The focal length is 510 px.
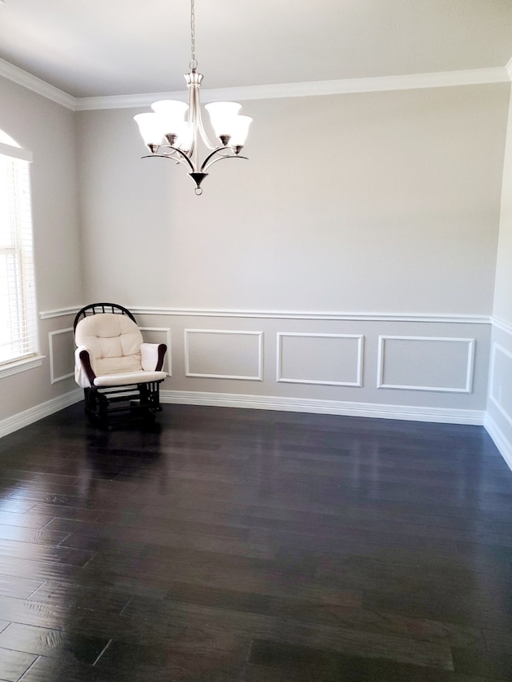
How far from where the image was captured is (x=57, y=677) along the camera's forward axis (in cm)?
171

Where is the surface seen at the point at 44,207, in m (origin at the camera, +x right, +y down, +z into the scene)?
(-1.81, -1.14, 4.36)

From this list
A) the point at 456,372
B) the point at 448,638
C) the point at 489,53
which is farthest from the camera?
the point at 456,372

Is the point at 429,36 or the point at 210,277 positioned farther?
the point at 210,277

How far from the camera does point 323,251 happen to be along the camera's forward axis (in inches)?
172

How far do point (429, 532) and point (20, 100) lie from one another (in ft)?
13.8

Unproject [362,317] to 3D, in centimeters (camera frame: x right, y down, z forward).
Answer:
(92, -20, 434)

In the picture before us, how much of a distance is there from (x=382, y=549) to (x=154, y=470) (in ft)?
5.15

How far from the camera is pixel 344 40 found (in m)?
3.31

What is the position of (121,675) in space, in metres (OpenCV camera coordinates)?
(-0.46, 1.13, 1.71)

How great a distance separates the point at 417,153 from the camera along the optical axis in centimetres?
408

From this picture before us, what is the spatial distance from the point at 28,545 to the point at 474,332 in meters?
3.52

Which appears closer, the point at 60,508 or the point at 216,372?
the point at 60,508

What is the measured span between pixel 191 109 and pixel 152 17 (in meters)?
0.73

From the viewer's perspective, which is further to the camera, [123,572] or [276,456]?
[276,456]

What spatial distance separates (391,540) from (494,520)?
0.63m

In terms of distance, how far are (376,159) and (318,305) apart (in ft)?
4.21

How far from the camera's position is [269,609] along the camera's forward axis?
2024 mm

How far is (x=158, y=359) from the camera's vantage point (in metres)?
4.36

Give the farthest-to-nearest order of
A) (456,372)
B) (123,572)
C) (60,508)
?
(456,372) > (60,508) > (123,572)

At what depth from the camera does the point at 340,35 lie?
324cm

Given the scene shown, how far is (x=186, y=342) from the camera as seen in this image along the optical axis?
4.79 metres

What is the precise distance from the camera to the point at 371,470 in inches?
131
